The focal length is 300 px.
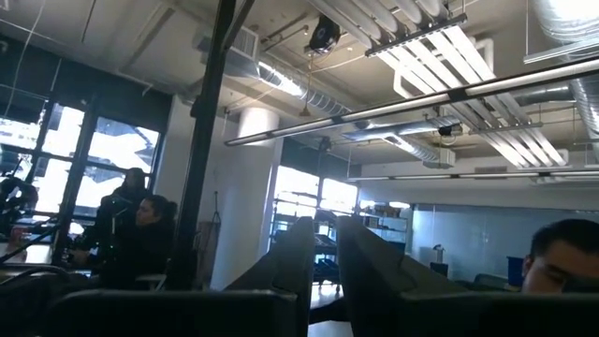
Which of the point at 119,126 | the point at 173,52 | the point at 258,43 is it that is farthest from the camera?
the point at 119,126

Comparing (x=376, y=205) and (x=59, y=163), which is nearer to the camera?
(x=59, y=163)

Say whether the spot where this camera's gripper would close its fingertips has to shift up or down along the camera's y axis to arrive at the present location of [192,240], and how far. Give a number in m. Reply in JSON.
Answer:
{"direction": "down", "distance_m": 0.137}

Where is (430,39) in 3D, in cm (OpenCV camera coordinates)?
(83.8, -85.7, 195.9)

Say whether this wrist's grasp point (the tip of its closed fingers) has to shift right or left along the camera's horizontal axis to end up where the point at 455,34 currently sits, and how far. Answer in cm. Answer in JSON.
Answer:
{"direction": "right", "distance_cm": 94.7}

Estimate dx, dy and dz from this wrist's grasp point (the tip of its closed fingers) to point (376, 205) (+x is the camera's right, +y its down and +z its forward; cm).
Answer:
(127.2, 56.0, 505.1)

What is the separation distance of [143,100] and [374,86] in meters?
3.240

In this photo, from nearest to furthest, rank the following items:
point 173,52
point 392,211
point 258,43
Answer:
point 258,43 < point 173,52 < point 392,211

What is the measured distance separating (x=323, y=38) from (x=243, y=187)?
294.9cm

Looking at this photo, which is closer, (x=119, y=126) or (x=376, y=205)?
(x=119, y=126)

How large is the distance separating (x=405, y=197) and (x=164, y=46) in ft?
13.361

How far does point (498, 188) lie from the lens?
14.297ft

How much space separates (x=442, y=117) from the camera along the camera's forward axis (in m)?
3.249

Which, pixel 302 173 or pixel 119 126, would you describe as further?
pixel 302 173

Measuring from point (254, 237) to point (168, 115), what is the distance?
7.351 feet

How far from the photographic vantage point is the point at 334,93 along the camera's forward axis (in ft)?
11.740

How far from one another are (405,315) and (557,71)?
2202mm

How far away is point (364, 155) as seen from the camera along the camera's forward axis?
550.5 cm

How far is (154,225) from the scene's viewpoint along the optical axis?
232.2cm

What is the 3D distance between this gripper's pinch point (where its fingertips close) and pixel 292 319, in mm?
66

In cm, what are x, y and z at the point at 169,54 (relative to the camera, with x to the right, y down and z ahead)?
(-153.8, -136.5, 352.4)

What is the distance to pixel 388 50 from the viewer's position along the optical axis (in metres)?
2.059

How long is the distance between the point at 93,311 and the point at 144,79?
15.764 ft

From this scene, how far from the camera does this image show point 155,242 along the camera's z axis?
226.4 cm

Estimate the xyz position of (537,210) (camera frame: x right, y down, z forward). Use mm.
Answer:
(3193, 523, 4050)

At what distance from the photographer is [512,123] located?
3069mm

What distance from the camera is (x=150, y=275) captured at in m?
2.157
